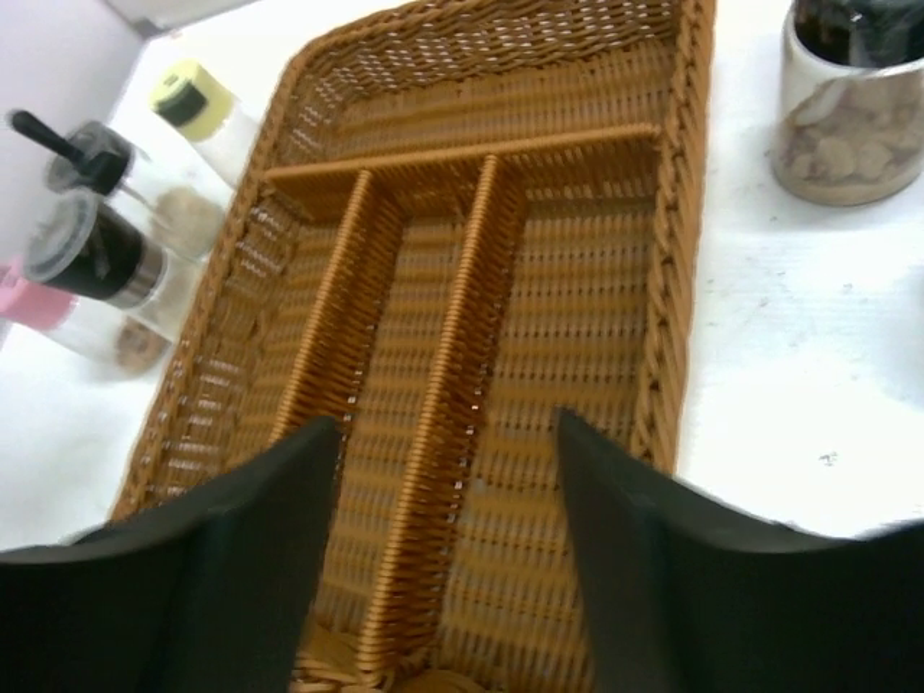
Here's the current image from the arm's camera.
[request] The wicker tray @ (425,201) — left of the gripper or not?
[reply] Yep.
[request] Depth reading at the wicker tray @ (425,201)? No need to be exact.
[reply] About 35 cm.
